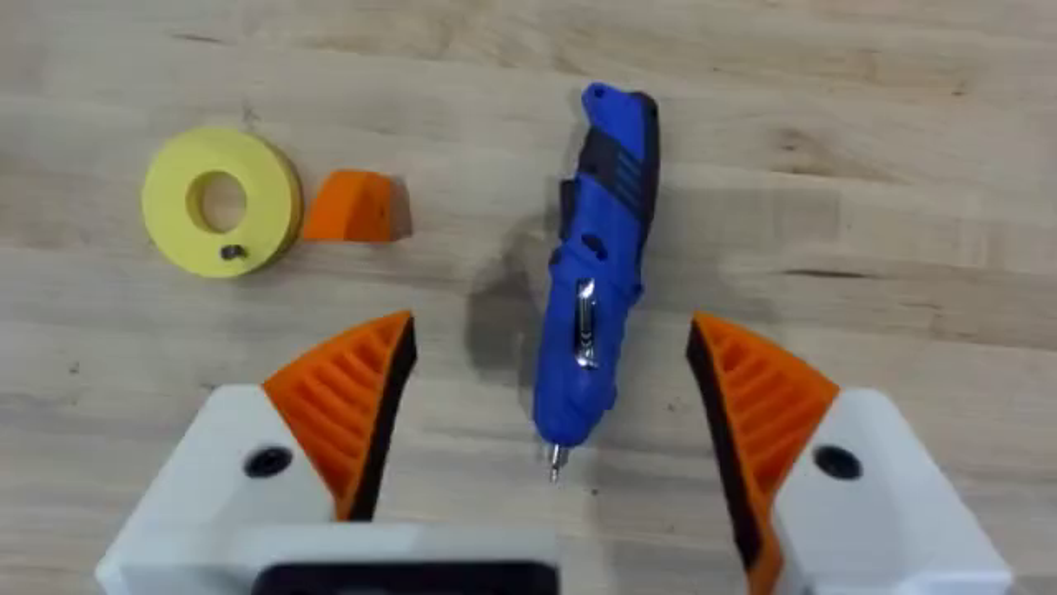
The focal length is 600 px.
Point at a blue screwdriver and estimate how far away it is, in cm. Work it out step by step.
Location: (611, 189)
Opposite edges: (551, 278), (641, 291)
Span in pixels = √((641 − 551)² + (291 − 278)²) = 91 px
Actual span ≈ 5.2 cm
Distance from the camera = focal length × actual span / span in pixels = 600 × 5.2 / 91 = 34.3 cm
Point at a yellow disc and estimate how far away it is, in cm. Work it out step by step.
Location: (207, 151)
Opposite edges: (142, 202), (301, 202)
Span in pixels = 301 − 142 = 159 px
Actual span ≈ 9.3 cm
Distance from the camera = focal length × actual span / span in pixels = 600 × 9.3 / 159 = 35.1 cm
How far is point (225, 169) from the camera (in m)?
0.355
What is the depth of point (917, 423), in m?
0.373
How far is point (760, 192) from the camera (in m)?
0.365
